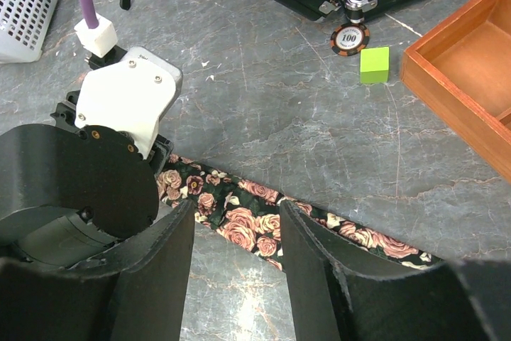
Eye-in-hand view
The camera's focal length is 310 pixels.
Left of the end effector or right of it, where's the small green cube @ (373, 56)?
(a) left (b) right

b

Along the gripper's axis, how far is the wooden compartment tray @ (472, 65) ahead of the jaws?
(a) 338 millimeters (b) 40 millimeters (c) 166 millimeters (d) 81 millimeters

c

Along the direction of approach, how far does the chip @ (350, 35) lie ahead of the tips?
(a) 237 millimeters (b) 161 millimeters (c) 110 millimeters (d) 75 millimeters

a

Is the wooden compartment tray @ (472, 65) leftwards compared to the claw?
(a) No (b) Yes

a

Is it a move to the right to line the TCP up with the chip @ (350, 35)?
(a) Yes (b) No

a

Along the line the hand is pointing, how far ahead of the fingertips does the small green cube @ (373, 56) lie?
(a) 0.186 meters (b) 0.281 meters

a

